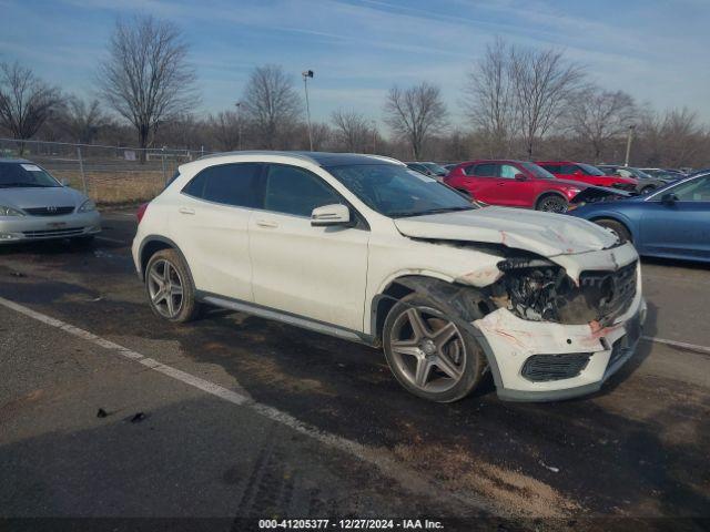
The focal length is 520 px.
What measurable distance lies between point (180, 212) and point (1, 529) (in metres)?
3.29

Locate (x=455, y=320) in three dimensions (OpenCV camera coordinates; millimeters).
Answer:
(645, 353, 3338)

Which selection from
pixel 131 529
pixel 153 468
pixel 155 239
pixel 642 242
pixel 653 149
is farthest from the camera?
pixel 653 149

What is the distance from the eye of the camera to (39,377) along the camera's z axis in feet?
13.2

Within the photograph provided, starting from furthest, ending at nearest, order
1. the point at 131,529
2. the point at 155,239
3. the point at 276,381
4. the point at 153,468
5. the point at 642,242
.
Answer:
the point at 642,242
the point at 155,239
the point at 276,381
the point at 153,468
the point at 131,529

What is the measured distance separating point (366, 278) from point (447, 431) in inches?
47.5

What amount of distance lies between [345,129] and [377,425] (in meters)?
58.4

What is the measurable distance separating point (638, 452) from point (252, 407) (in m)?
2.43

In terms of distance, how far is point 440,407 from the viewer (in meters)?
3.56

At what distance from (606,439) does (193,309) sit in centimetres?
383

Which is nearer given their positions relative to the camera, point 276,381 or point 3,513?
point 3,513

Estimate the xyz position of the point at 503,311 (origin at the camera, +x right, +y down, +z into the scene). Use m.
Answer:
(0.92, 0.29, 3.23)

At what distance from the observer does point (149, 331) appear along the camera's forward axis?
16.9 ft

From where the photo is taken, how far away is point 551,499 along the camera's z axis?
2627 millimetres

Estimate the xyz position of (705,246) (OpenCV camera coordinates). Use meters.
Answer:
(5.20, -0.29, 7.71)

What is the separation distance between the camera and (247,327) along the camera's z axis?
5.27 m

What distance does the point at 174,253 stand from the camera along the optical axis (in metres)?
5.30

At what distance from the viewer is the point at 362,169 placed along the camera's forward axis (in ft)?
15.0

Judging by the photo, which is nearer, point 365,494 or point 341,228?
point 365,494

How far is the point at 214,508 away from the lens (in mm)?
2523

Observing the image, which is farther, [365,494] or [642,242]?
[642,242]

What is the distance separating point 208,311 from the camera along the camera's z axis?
224 inches

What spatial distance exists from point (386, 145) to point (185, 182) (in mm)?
59101
